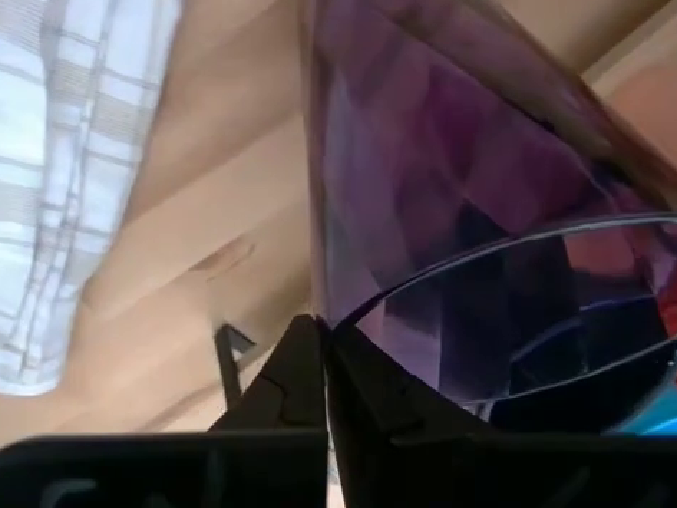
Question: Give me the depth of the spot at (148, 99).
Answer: Maybe 203 millimeters.

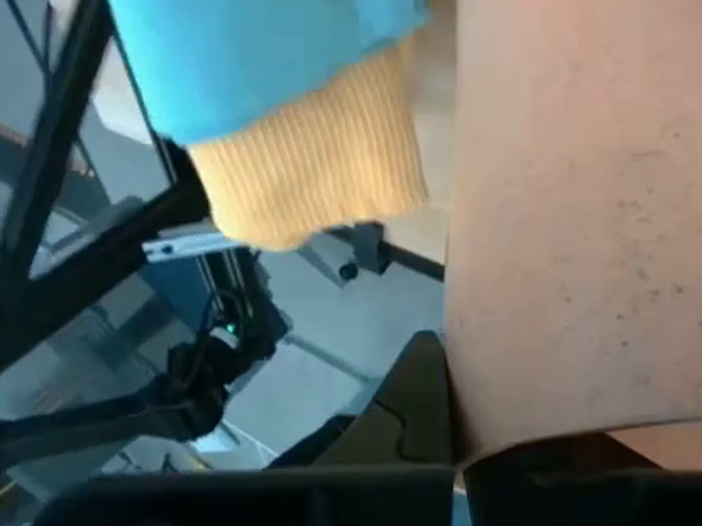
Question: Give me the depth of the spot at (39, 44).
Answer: Maybe 2317 millimeters.

